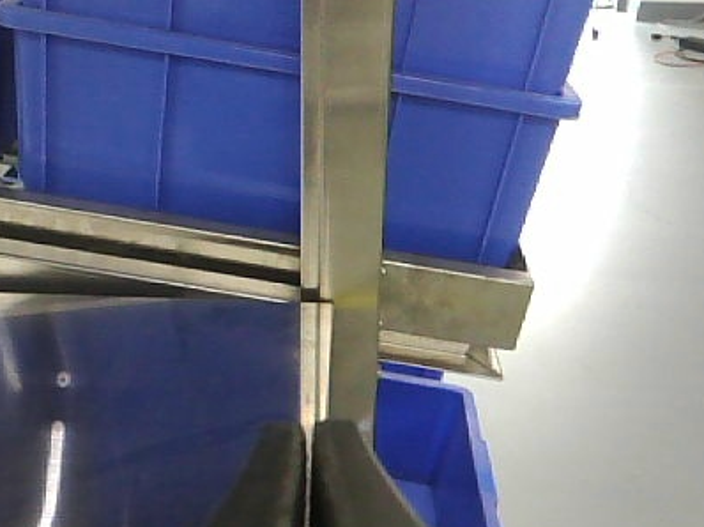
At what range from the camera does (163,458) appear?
0.51 m

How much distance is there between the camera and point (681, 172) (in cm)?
329.3

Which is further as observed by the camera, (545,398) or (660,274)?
(660,274)

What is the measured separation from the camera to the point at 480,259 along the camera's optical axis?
0.77 metres

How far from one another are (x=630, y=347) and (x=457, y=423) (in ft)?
3.54

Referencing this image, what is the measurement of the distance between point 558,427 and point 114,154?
1412 mm

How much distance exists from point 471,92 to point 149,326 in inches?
12.05

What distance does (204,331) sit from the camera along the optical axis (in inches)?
24.93

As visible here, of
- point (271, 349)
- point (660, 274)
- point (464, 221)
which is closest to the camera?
point (271, 349)

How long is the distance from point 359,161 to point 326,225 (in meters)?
0.06

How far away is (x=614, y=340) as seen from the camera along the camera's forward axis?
2.24 m

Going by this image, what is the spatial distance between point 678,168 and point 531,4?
112.06 inches

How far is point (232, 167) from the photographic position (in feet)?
2.41

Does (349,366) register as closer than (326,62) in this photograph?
No

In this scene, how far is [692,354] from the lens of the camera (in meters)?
2.19

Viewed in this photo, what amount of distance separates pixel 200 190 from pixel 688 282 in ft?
6.85

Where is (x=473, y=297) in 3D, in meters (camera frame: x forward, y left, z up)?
(0.741, -0.101, -0.029)

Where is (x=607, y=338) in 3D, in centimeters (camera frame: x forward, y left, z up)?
(224.3, -64.1, -19.0)

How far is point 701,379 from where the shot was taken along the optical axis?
209.9cm

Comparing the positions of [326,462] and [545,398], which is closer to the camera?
[326,462]

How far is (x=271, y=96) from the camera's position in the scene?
27.64 inches

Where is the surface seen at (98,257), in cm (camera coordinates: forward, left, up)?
(69.9, 20.6, 0.5)

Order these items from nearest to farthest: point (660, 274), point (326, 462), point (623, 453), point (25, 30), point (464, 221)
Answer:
point (326, 462) < point (25, 30) < point (464, 221) < point (623, 453) < point (660, 274)
